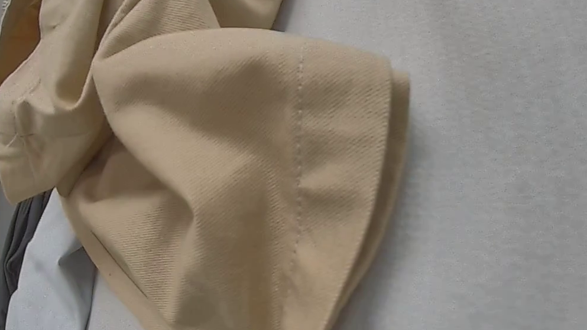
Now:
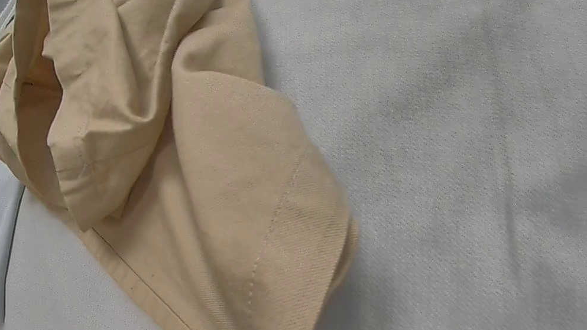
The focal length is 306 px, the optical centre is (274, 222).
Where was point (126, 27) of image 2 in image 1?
moved
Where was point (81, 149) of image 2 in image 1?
moved
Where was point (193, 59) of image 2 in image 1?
moved
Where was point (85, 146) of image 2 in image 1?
moved
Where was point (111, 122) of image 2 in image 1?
moved
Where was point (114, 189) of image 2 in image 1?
moved
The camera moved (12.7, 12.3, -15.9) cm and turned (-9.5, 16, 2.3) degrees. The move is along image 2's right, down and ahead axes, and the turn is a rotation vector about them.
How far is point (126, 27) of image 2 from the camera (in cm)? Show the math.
In image 1: it moved, so can't triangulate
Estimated depth: about 12.5 cm
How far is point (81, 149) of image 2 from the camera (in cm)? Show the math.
In image 1: it moved, so can't triangulate
Estimated depth: about 12.3 cm
